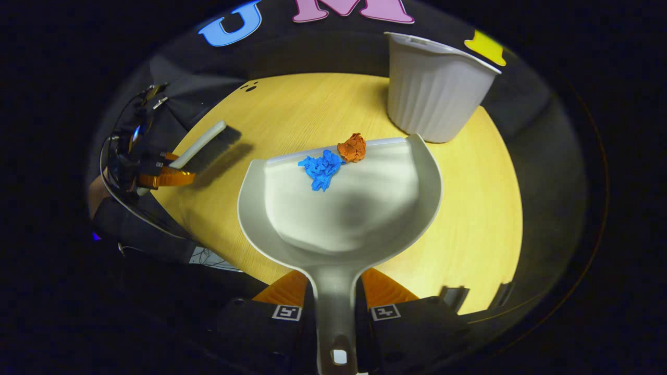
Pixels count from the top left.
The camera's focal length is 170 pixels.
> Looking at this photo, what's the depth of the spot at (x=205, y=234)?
22.0 centimetres.
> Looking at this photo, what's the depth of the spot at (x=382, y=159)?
17.3 centimetres.
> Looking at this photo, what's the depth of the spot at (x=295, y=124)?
30.0 centimetres.
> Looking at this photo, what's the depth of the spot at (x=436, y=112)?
18.4 centimetres.
